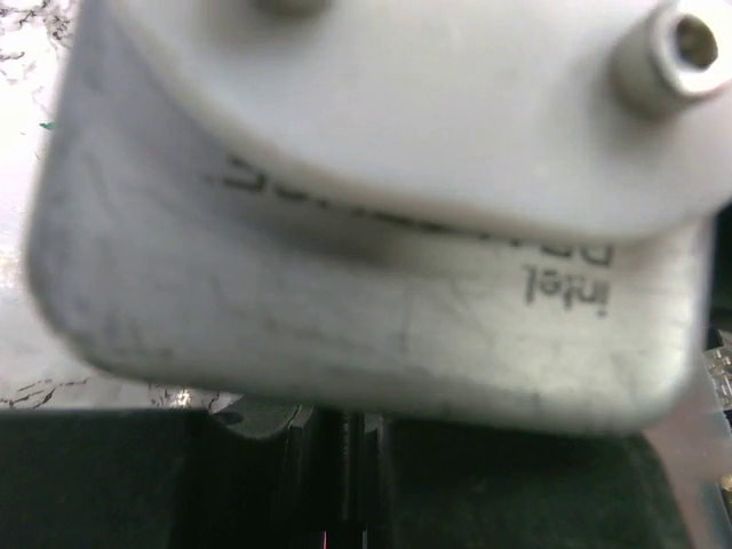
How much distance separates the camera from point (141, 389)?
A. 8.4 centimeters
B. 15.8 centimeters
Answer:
B
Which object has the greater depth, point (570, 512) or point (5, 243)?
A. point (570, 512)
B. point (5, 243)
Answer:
B
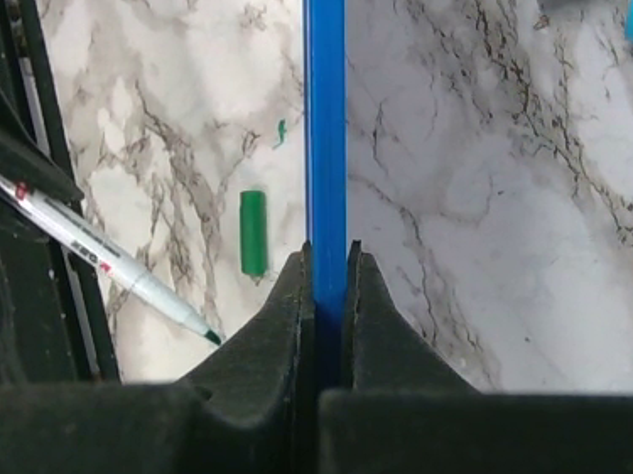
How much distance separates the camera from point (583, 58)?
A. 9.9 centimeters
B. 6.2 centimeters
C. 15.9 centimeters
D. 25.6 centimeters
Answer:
D
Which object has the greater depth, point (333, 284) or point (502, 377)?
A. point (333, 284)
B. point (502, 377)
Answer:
B
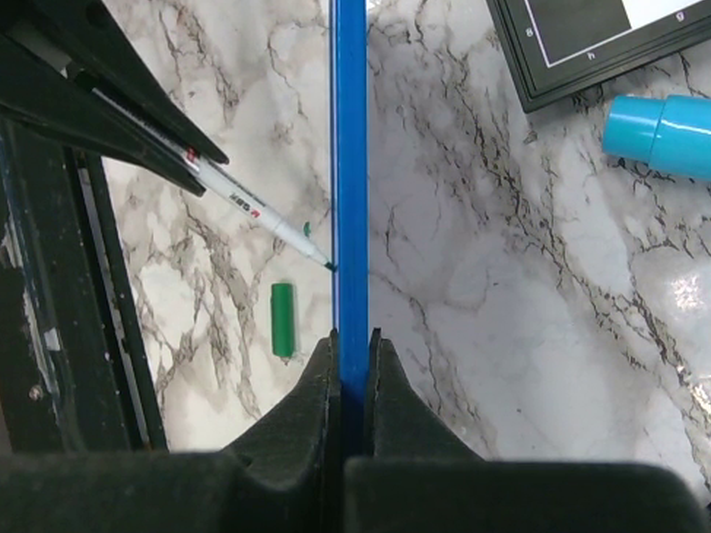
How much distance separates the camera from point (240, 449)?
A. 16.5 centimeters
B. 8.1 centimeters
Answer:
B
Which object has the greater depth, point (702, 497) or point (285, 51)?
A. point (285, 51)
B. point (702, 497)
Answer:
A
